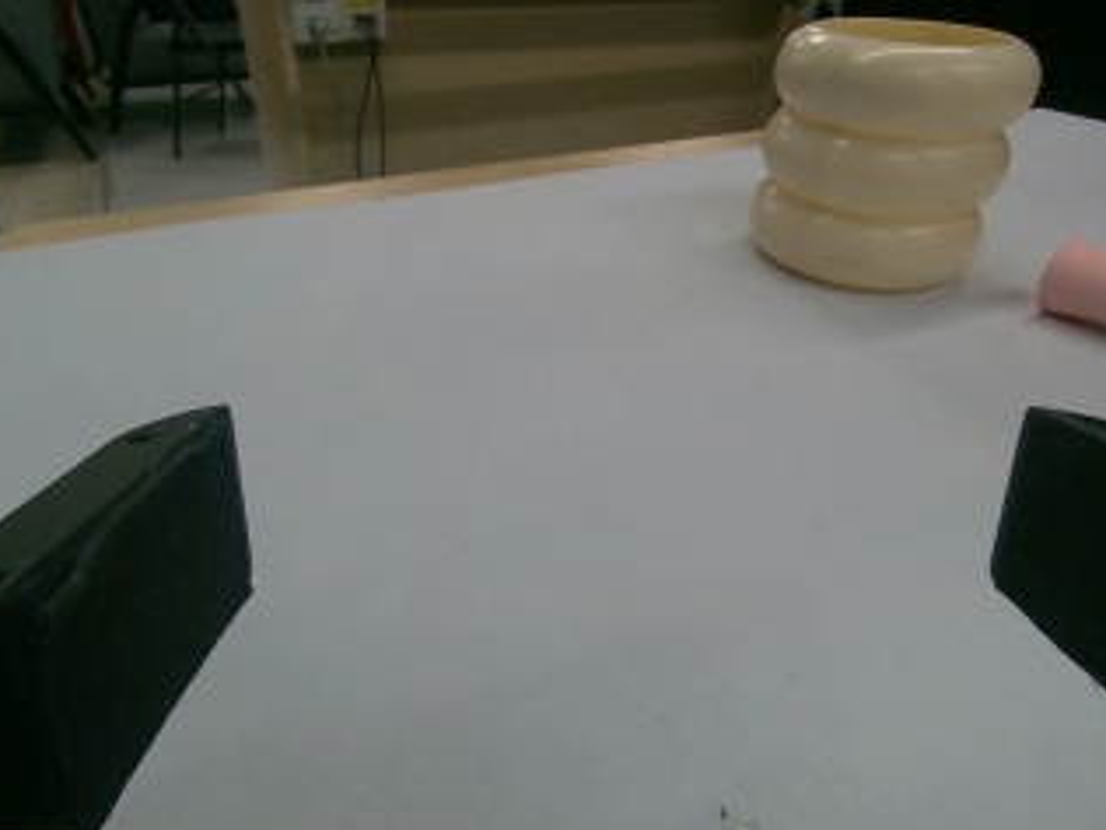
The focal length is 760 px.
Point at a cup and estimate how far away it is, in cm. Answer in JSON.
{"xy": [901, 89], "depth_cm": 28.7}
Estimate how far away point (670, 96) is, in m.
1.798
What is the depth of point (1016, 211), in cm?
43.2
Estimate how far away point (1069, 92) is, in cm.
116.8
